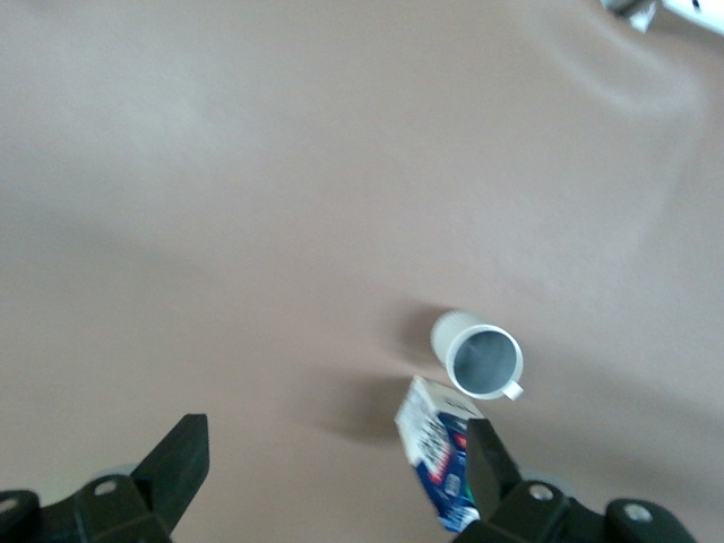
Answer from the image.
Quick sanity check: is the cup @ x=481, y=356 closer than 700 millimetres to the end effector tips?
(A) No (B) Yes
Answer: (B) Yes
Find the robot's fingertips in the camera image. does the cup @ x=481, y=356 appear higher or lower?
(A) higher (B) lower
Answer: (A) higher
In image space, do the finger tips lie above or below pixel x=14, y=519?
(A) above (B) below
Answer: (A) above
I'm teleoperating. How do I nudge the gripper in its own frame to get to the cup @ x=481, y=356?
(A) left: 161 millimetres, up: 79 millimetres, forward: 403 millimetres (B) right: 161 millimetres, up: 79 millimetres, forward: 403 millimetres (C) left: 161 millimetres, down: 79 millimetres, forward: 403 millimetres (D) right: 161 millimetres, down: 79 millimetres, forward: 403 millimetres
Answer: (D) right: 161 millimetres, down: 79 millimetres, forward: 403 millimetres
